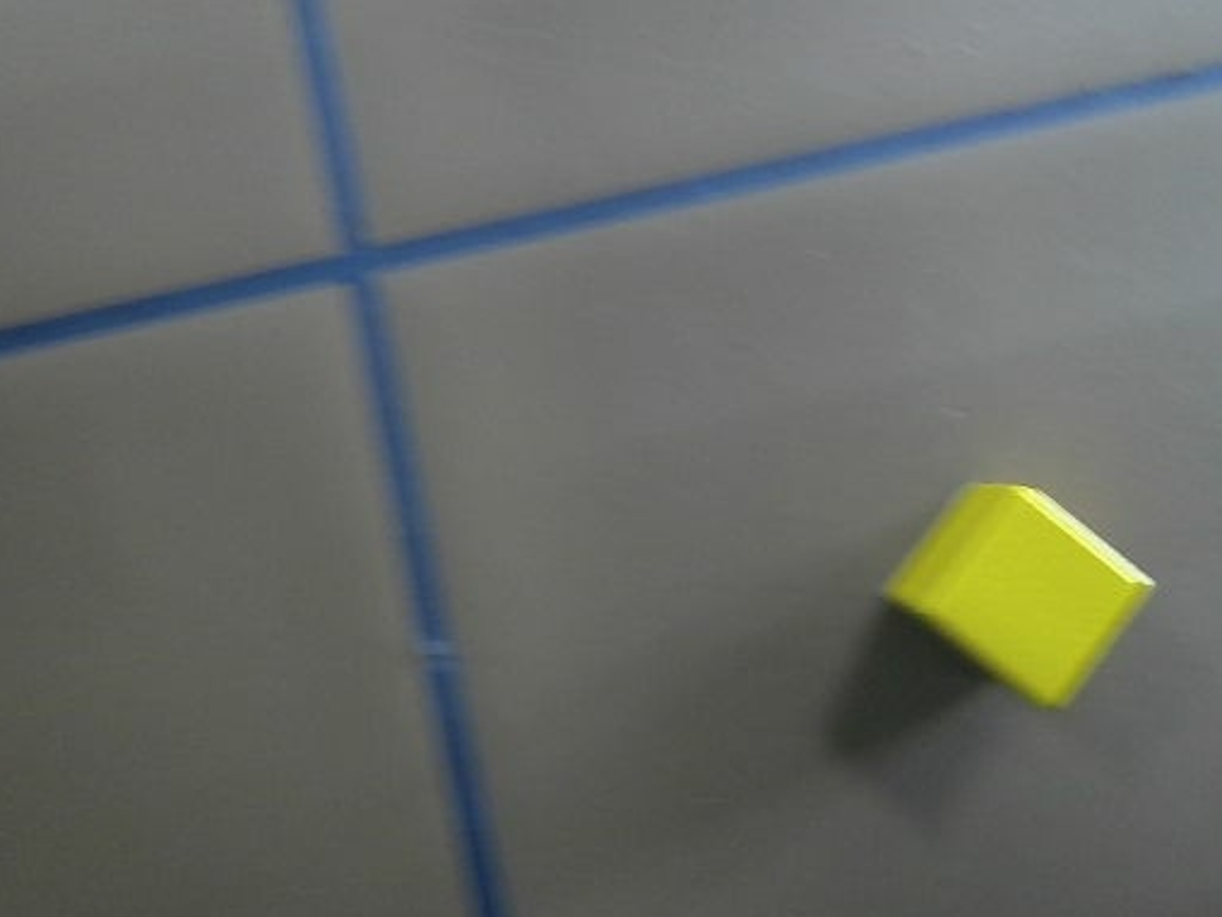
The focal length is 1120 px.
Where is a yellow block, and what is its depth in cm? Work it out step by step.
Position in the image: (1011, 574)
Edge pixels: (936, 524), (1107, 648)
Span in pixels = sqrt((1107 - 936)^2 + (648 - 524)^2) = 211 px
Real span ≈ 6.8 cm
Depth = focal length * real span / span in pixels = 1120 * 6.8 / 211 = 36.1 cm
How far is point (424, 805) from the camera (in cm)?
36.8
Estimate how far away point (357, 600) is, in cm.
37.2
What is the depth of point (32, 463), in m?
0.368
